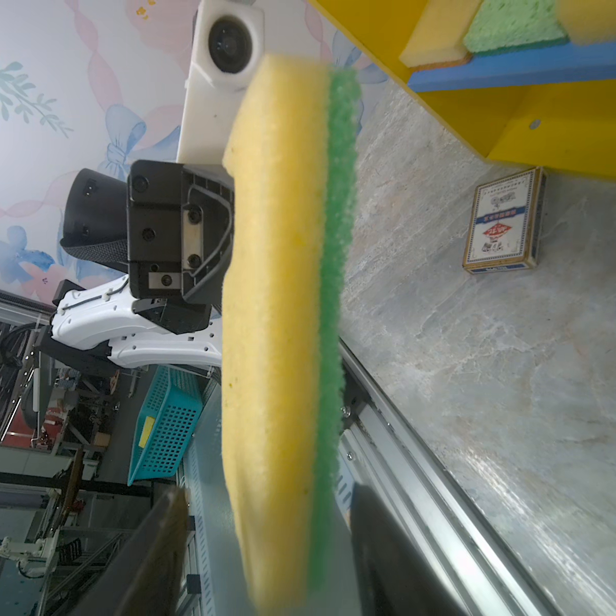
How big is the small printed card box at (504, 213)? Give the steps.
Physical size ≈ 9.2 cm
Edge pixels: (498, 270), (509, 175)
Size in pixels = sqrt((509 - 498)^2 + (270 - 175)^2) = 96 px
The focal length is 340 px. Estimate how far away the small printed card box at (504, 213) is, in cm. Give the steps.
Distance = focal length * physical size / size in pixels = 340 * 9.2 / 96 = 32.6 cm
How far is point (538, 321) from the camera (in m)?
0.297
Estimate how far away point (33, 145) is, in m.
0.549
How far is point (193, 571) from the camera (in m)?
0.668
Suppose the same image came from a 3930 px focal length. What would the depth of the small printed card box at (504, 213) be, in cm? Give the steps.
Distance = focal length * physical size / size in pixels = 3930 * 9.2 / 96 = 376.6 cm
